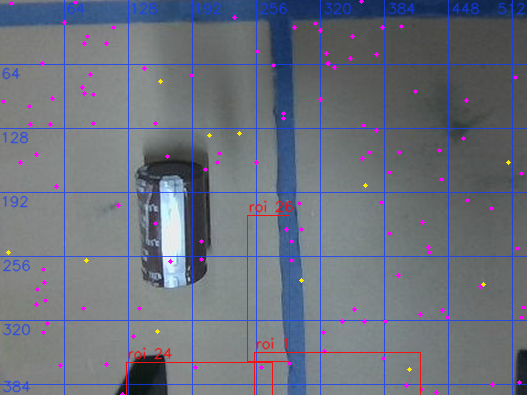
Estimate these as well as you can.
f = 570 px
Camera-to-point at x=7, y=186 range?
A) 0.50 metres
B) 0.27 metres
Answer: B
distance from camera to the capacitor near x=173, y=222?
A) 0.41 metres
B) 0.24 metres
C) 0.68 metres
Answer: B
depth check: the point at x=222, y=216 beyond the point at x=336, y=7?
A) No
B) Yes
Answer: B
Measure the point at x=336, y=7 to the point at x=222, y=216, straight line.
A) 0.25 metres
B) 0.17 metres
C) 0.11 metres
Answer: C
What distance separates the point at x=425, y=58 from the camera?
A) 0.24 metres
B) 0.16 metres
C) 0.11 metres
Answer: A
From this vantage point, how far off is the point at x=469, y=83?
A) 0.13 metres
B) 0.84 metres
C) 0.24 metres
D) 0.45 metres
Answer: C
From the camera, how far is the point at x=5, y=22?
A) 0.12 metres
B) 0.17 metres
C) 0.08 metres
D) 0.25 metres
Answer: D
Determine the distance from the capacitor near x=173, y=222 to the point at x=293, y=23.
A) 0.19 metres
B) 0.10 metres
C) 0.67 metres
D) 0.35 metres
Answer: B
